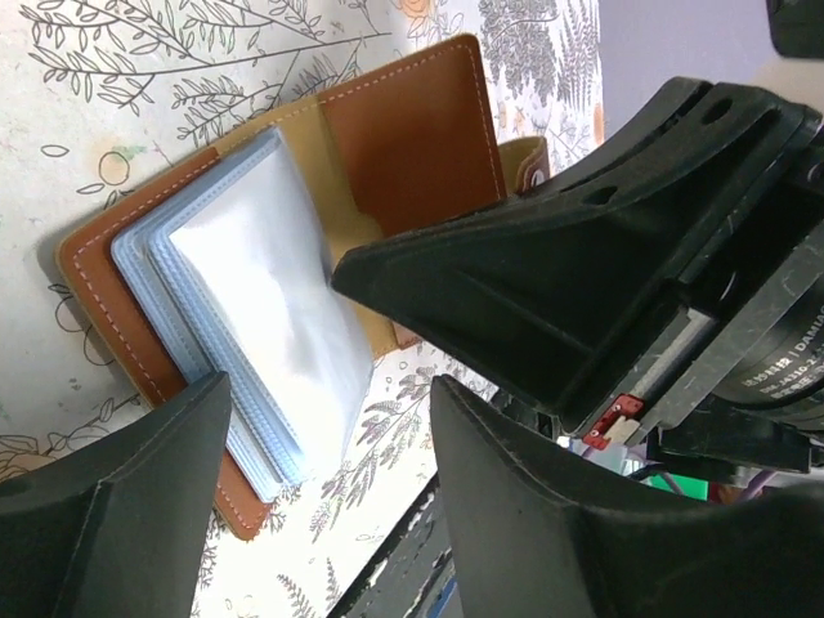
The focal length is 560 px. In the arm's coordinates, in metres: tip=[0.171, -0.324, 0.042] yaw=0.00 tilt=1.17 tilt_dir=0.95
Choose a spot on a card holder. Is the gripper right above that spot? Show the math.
Card holder: at (390, 135)
Going straight down, the gripper lands at: (286, 379)
Offset right in the picture ≈ 0.041 m
Offset up in the picture ≈ 0.077 m
Picture right, in the arm's axes = (cos(yaw), sin(yaw)) = (cos(0.00), sin(0.00)) = (1.000, 0.000)
Picture up, in the arm's axes = (-sin(yaw), cos(yaw)) = (0.000, 1.000)
Move = offset right × picture right + offset up × picture up = 0.041 × (1.000, 0.000) + 0.077 × (0.000, 1.000) = (0.041, 0.077) m
New position = tip + move = (0.171, -0.324) + (0.041, 0.077) = (0.212, -0.247) m
Length of the move = √(0.041² + 0.077²) = 0.087 m
Lined up (within 0.02 m)? 0.087 ≥ 0.02, so no
